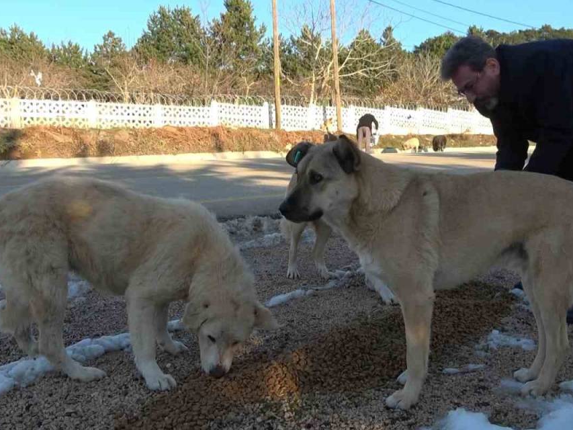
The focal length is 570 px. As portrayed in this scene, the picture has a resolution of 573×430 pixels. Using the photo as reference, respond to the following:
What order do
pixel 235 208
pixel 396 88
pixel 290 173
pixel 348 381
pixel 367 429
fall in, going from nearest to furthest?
pixel 367 429 < pixel 348 381 < pixel 235 208 < pixel 290 173 < pixel 396 88

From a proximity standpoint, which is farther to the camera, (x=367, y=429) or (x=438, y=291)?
(x=438, y=291)

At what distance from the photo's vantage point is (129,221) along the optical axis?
376 centimetres

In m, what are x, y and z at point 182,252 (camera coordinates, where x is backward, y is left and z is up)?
(-3.65, 0.65, -0.23)

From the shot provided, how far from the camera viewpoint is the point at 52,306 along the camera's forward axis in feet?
11.7

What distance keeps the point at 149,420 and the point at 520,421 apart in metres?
1.89

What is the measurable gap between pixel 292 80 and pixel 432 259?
148ft

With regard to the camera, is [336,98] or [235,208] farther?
[336,98]

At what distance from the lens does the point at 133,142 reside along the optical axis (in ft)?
76.1

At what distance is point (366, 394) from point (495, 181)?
1.51m

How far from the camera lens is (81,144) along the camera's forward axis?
71.5 ft

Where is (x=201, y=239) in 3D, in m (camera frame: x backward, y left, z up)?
(-3.74, 0.54, -0.16)

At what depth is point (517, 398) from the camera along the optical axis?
124 inches

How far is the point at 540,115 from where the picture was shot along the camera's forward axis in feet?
12.5

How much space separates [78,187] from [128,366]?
1201 millimetres

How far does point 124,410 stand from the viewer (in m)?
3.14

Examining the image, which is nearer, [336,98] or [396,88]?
[336,98]

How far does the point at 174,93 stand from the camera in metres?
37.6

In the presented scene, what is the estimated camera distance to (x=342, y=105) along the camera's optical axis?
126ft

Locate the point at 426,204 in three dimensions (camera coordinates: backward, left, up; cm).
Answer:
(-340, -84, 6)

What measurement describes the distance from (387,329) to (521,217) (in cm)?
135

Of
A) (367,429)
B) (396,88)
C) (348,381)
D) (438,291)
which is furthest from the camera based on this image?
(396,88)

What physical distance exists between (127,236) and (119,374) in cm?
86
